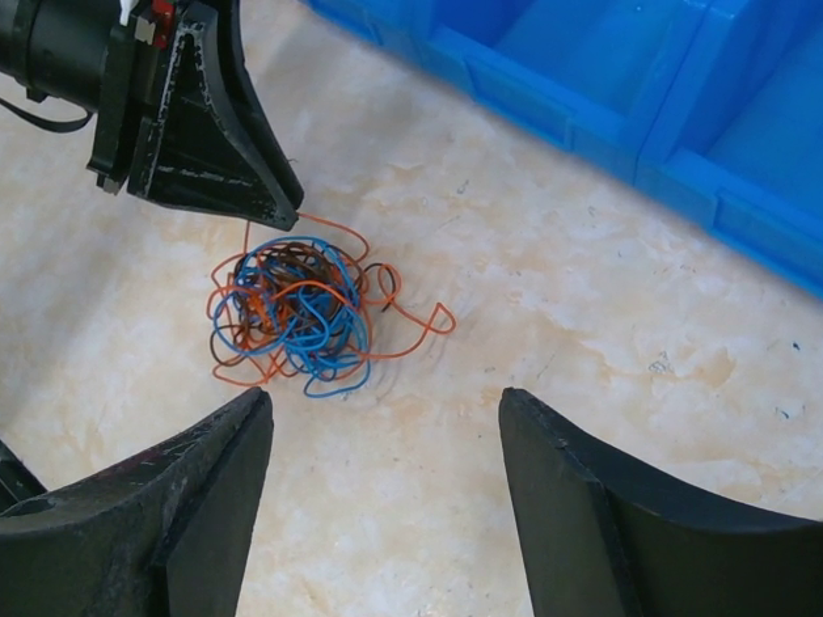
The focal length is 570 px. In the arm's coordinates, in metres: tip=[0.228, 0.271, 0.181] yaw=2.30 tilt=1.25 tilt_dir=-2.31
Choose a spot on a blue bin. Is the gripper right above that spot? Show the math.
Blue bin: pixel (801, 151)
Where the gripper would land: (486, 466)
Offset right in the picture ≈ 0.178 m
Offset up in the picture ≈ 0.155 m
Picture right, in the arm's axes = (cos(yaw), sin(yaw)) = (cos(2.30), sin(2.30)) = (-0.666, 0.746)
Picture up, in the arm's axes = (-sin(yaw), cos(yaw)) = (-0.746, -0.666)
Move = offset right × picture right + offset up × picture up = 0.178 × (-0.666, 0.746) + 0.155 × (-0.746, -0.666) = (-0.234, 0.030) m
Target = tip + move = (0.228, 0.271) + (-0.234, 0.030) = (-0.006, 0.301) m
Length of the move = √((-0.234)² + 0.030²) = 0.236 m
Lined up (within 0.02 m)? 0.236 ≥ 0.02, so no
